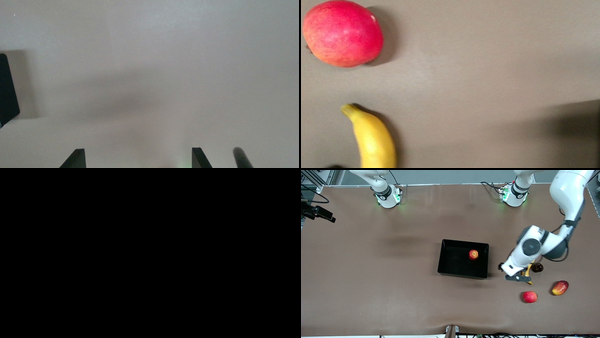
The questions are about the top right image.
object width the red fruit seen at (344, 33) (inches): 3.0
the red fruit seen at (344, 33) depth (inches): 9.5
